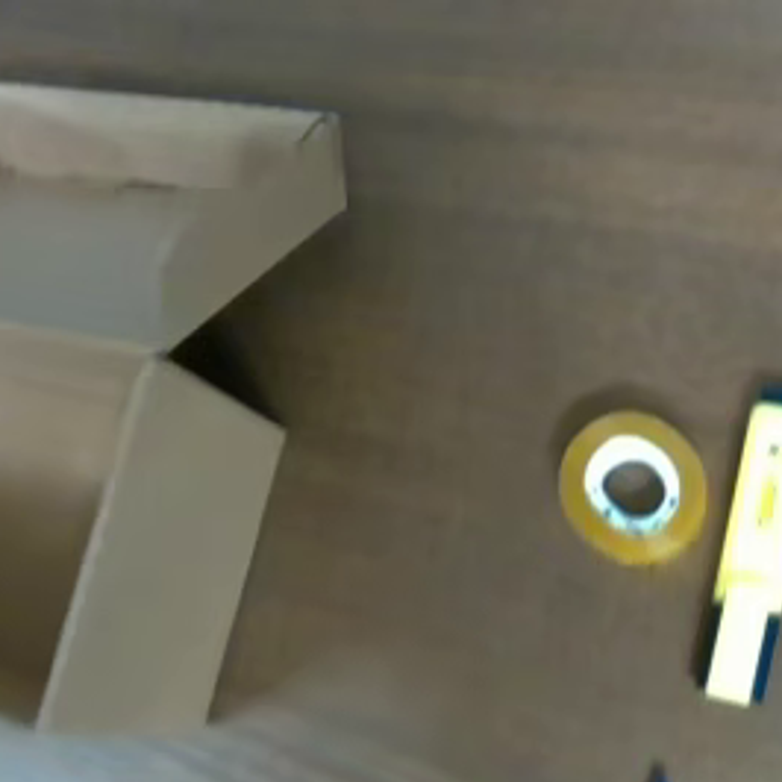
Which border of the frame, right or left, lies furthest from the tape roll?

left

From which side should air be blown at the tape roll to move it toward the photo's middle, left or right?

right

